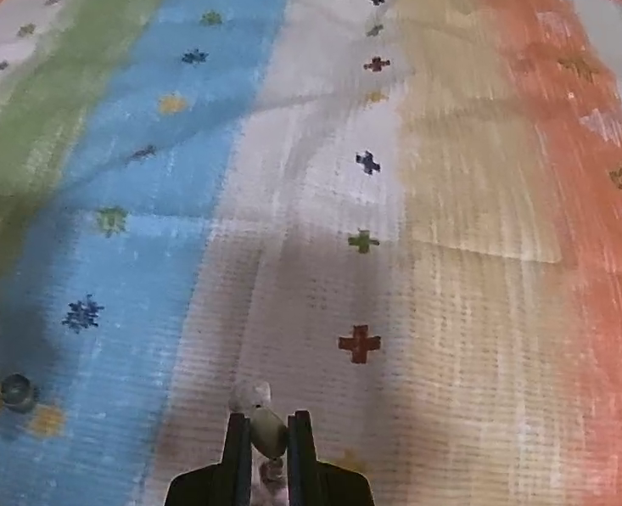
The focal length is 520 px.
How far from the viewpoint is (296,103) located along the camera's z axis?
0.347 metres

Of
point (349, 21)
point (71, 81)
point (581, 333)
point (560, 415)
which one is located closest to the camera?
point (560, 415)

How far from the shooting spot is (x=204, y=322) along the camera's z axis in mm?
247

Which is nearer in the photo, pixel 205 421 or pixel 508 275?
pixel 205 421

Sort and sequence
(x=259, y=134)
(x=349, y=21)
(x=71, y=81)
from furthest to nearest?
(x=349, y=21) → (x=71, y=81) → (x=259, y=134)

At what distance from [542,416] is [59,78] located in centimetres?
41.3

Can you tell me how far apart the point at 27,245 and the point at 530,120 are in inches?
13.72

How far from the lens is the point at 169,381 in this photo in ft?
0.751

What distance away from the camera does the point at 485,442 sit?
8.41 inches

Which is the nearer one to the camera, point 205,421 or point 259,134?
point 205,421

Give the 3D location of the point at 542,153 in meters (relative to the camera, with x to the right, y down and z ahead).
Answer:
(0.158, -0.071, 0.330)

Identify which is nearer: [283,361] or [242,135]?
[283,361]

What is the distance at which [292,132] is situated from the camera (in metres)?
0.324

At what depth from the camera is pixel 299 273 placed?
26.4 cm

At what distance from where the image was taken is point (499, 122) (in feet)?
1.136

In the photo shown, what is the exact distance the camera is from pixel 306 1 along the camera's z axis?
1.446ft

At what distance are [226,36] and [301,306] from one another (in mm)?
263

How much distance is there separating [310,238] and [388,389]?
9.1 centimetres

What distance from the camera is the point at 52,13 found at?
44.9 centimetres

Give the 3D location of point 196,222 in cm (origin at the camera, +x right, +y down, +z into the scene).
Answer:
(-6.3, -1.8, 28.4)

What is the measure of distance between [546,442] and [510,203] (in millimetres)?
144

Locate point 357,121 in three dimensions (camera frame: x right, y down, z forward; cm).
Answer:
(3.0, -8.5, 32.8)

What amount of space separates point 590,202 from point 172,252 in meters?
0.259
